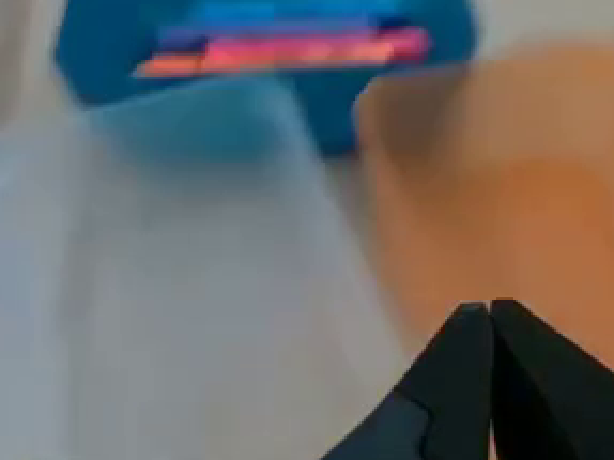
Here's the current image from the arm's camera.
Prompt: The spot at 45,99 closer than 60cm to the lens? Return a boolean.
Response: True

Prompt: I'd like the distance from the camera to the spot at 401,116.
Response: The spot at 401,116 is at a depth of 30.2cm.

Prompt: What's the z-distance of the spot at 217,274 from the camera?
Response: The spot at 217,274 sits 31.6cm from the camera.

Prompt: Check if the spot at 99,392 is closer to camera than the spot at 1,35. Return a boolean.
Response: True

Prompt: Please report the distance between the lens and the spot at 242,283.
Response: As far as I can tell, the spot at 242,283 is 31.2cm from the camera.

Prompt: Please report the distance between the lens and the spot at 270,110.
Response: The photo places the spot at 270,110 at a depth of 31.8cm.

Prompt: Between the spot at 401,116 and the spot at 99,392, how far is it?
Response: In the real scene, the spot at 99,392 and the spot at 401,116 are separated by 16.7cm, point to point.

